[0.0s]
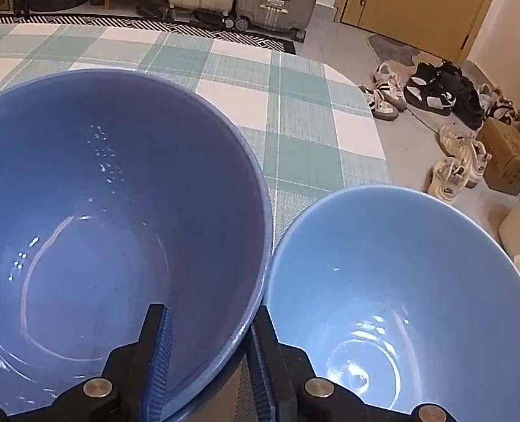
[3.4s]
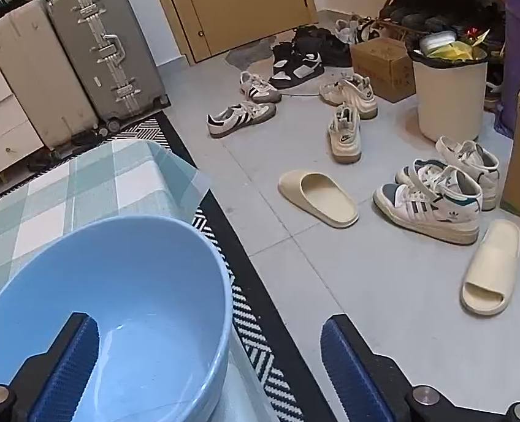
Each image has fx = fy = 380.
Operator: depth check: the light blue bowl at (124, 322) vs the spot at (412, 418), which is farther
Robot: The light blue bowl at (124, 322).
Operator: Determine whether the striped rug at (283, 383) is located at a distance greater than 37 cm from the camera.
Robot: Yes.
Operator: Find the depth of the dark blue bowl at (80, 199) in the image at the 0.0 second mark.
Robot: 19.7 cm.
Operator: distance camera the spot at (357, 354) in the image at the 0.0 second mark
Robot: 22.5 cm.
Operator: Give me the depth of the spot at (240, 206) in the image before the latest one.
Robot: 15.0 cm.
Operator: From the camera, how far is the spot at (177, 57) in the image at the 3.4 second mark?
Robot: 235.8 cm.
